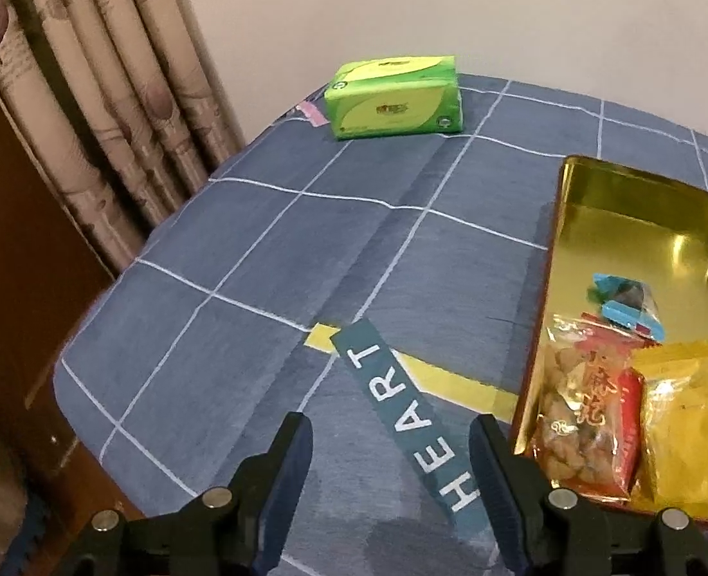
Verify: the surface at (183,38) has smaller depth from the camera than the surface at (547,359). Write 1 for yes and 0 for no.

0

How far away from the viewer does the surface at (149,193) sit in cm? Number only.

71.6

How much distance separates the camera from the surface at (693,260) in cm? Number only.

21.9

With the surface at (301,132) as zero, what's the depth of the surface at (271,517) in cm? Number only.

-36.4

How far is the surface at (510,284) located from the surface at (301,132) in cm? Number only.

31.0

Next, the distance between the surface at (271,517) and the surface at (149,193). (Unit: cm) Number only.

79.7

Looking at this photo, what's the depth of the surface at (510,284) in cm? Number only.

24.4

